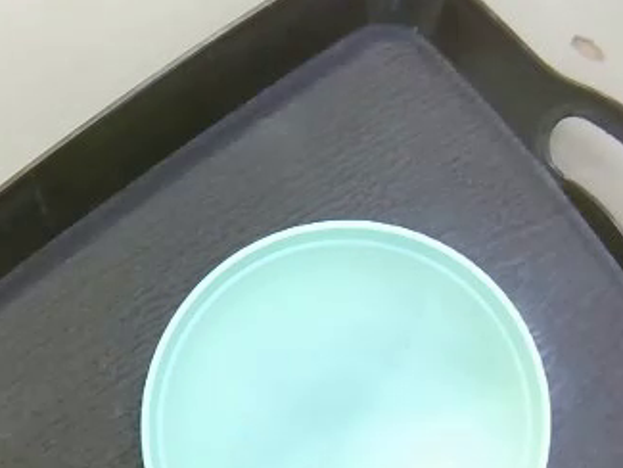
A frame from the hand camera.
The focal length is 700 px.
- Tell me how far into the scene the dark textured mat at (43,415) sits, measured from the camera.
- Looks like 23.4 cm.
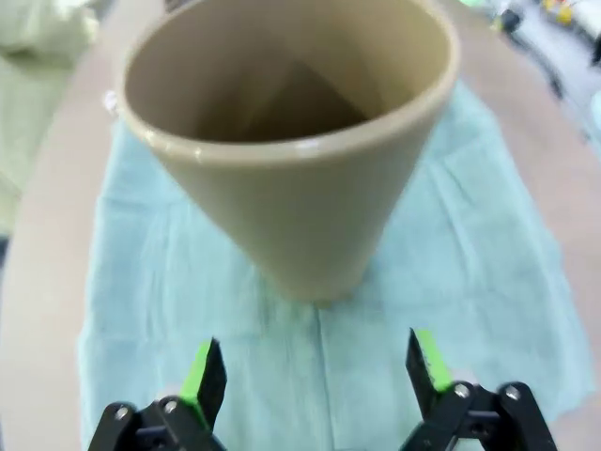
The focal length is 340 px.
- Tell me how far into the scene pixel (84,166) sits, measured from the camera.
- Looks like 28.6 cm.
